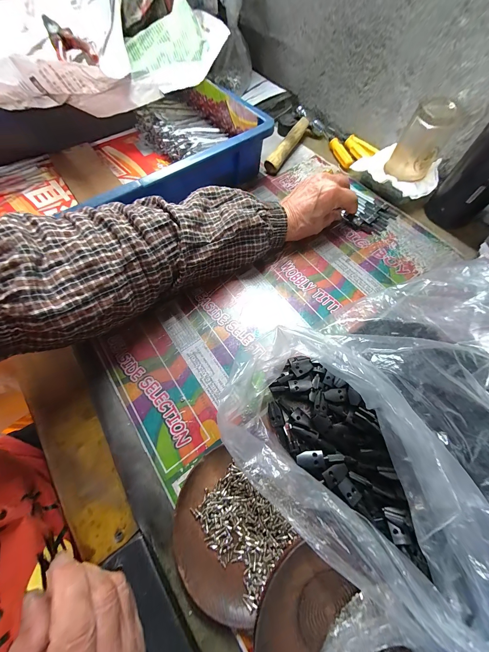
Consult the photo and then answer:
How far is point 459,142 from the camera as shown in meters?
0.321

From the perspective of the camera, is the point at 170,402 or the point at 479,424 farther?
the point at 170,402

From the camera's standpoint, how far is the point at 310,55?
16.07 inches

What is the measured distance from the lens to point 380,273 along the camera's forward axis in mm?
307

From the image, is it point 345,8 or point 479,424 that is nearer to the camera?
point 479,424

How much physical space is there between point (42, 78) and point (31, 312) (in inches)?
14.34

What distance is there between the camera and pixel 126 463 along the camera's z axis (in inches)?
8.33

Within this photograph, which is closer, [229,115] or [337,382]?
[337,382]

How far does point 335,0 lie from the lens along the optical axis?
0.337 meters

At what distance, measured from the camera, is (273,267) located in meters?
0.313

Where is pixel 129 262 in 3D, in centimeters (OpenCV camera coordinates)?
(-10.5, -5.8, 20.8)

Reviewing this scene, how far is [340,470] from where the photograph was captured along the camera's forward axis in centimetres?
19.9

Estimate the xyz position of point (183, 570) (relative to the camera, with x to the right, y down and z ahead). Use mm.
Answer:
(-47, 187, 175)

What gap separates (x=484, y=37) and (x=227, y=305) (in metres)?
0.420

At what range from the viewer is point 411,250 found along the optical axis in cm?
32.4

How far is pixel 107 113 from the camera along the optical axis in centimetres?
37.1

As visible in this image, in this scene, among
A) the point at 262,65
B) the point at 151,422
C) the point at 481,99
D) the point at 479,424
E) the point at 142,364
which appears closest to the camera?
the point at 479,424

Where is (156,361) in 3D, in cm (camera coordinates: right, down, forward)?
(-10.0, 4.0, 25.9)

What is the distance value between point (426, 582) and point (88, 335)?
0.326 meters

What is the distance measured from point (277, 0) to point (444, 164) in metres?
0.418

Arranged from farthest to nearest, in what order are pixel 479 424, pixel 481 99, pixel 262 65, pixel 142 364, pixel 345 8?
pixel 262 65 → pixel 345 8 → pixel 481 99 → pixel 142 364 → pixel 479 424

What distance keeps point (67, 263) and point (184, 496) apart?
0.216 m

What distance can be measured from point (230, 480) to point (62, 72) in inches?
20.71
